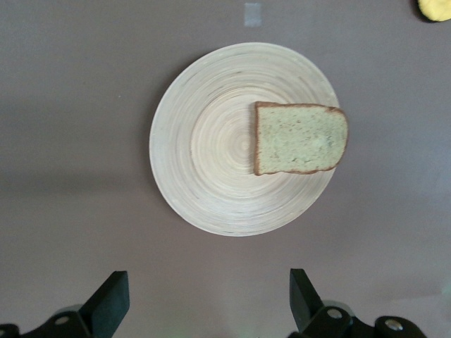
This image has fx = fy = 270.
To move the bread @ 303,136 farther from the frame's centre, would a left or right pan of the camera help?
Left

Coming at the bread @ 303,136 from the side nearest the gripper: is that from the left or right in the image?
Left

